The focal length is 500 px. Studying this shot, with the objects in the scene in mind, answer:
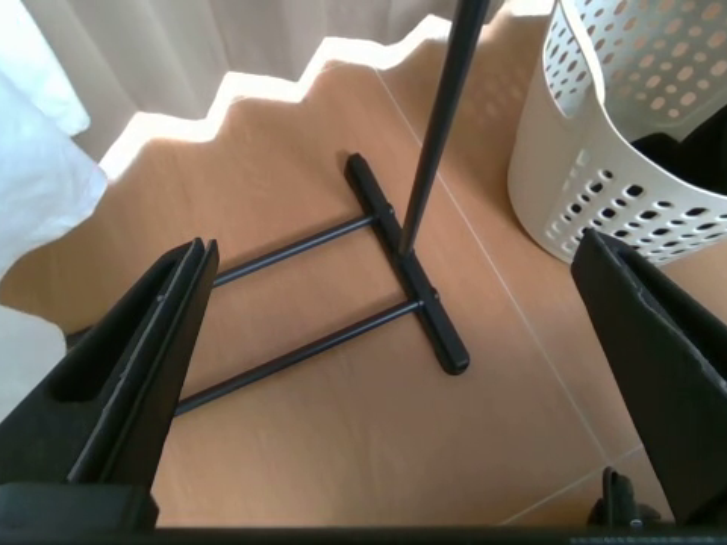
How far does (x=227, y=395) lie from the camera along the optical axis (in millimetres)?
749

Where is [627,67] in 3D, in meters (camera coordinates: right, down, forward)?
(0.438, -0.341, 0.823)

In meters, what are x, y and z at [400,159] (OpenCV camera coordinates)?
(0.066, -0.204, 0.899)

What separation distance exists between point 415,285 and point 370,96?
0.399 m

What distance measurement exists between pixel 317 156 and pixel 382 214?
0.578ft

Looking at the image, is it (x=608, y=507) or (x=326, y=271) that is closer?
(x=608, y=507)

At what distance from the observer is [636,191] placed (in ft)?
1.903

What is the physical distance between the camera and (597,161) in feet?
1.859

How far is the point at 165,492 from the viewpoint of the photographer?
27.59 inches

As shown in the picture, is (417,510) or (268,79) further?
(268,79)

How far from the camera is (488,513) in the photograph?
69.9 cm

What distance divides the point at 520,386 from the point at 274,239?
0.458 meters

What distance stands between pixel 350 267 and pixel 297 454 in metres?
0.303

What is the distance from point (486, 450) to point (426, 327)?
20.0 centimetres

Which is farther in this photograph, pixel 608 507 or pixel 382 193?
pixel 382 193

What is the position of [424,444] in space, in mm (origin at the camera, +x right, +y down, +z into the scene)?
(90, 252, 730)

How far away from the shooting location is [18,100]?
0.379m

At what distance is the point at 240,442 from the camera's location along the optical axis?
0.727 m

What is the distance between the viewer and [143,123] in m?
0.867

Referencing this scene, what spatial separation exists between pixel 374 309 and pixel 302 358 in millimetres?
138

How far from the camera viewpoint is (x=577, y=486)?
2.341 ft
